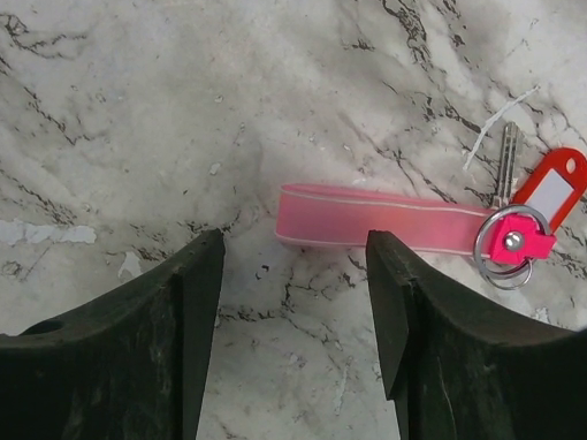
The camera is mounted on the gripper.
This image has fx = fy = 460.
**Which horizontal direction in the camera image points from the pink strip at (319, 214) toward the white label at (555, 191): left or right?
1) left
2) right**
2

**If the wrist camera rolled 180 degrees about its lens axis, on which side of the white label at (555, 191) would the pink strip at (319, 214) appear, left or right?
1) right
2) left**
1

